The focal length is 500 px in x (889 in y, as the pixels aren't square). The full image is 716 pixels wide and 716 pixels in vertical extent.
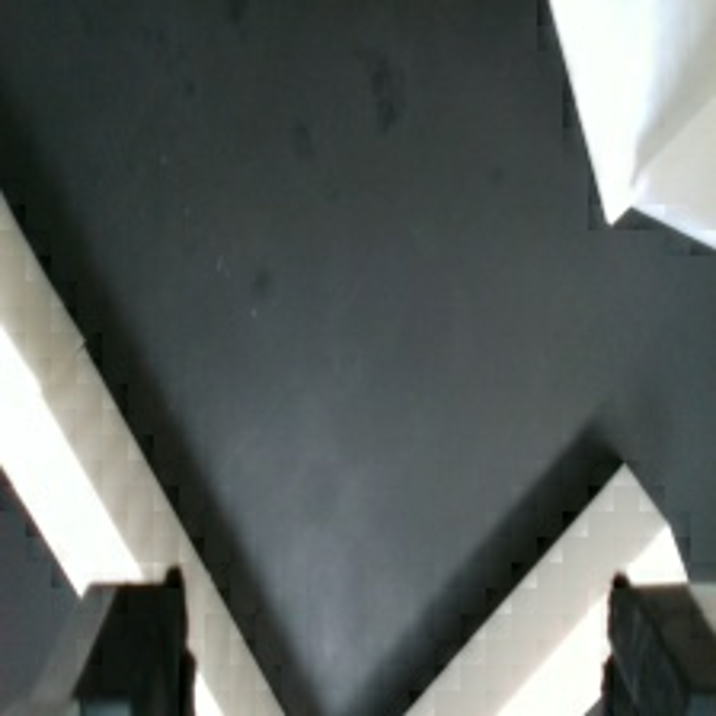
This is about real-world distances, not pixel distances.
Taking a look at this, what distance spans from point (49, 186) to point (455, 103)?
146mm

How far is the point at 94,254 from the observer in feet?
0.606

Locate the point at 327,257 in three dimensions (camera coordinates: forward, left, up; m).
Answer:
(0.189, 0.013, 0.020)

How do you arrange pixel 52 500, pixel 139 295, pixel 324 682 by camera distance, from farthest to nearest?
pixel 324 682, pixel 139 295, pixel 52 500

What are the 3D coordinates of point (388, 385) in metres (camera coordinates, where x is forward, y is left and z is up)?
(0.198, -0.010, -0.007)

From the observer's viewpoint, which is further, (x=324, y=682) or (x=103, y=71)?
(x=324, y=682)

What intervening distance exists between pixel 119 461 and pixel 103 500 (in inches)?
0.61

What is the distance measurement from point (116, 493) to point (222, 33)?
0.097 meters

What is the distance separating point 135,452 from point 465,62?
0.484 ft

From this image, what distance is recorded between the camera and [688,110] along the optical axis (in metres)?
0.182

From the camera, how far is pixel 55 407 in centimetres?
16.6

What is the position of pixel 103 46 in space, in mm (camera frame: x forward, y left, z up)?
(173, 89, 59)

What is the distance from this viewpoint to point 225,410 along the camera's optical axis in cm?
19.7

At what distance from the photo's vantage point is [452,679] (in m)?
0.214

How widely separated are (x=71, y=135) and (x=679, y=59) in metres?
0.216

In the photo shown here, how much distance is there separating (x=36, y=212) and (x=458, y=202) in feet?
0.501

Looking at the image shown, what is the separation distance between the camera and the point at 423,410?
201 mm

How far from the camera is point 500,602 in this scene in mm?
217

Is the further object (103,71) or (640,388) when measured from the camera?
(640,388)

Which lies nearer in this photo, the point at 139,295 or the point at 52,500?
the point at 52,500

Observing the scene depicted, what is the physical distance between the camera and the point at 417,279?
192 mm

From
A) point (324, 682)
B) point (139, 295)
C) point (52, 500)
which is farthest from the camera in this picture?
point (324, 682)

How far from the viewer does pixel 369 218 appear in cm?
18.7
